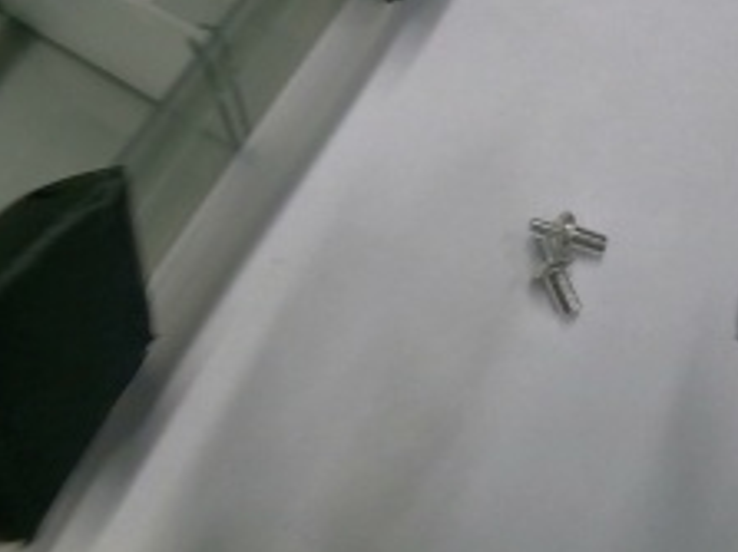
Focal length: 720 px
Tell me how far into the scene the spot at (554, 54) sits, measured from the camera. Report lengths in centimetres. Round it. 16 centimetres.
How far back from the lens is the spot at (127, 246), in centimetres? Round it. I'd estimate 9 centimetres.
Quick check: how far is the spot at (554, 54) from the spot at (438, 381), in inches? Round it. Somewhere around 3 inches.
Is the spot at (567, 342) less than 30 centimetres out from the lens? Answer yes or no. Yes
